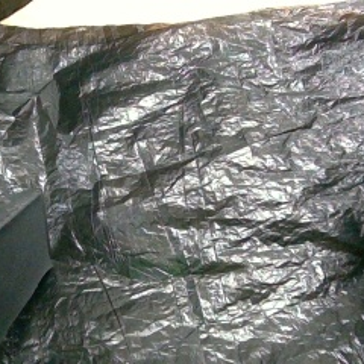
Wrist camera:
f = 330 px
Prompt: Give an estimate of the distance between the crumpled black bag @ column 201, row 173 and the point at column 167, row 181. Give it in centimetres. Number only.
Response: 1.1

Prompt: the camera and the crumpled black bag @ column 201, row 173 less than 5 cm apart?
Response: No.

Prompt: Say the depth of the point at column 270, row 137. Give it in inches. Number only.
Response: 4.5

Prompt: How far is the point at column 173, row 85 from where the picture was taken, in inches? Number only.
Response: 4.9

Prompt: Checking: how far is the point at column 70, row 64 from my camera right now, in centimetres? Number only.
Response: 12.9

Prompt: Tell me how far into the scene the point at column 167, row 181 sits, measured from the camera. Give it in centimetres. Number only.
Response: 10.8

